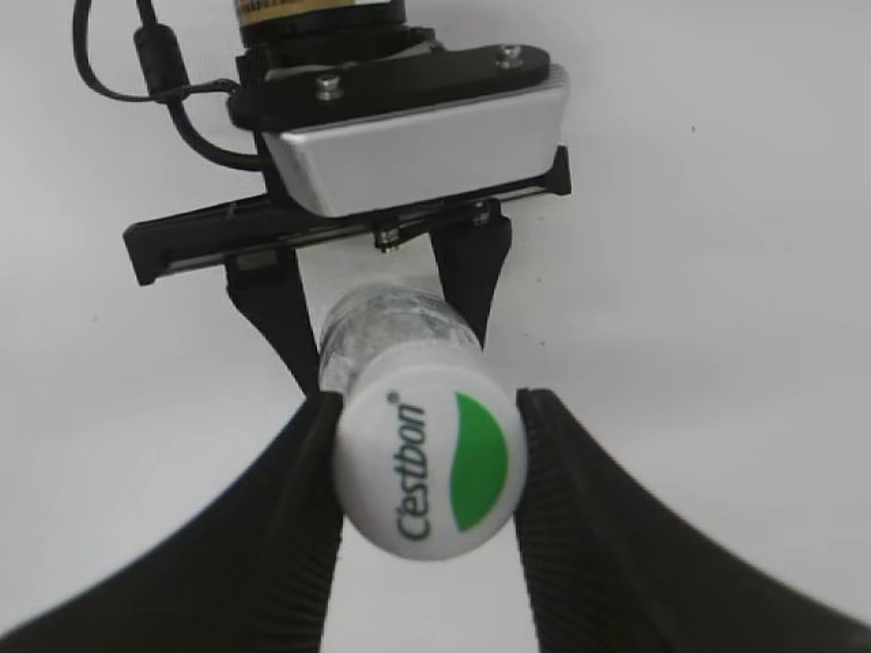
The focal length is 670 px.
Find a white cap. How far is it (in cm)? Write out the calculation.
Pixel: (429, 470)
Endpoints: (430, 342), (430, 559)
Size in the image = 559 - 342 = 217 px
Actual size ≈ 3.2 cm
Depth = focal length × actual size / size in the image = 670 × 3.2 / 217 = 9.9 cm
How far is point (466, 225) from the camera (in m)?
0.236
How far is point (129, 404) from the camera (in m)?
0.316
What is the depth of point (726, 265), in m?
0.350
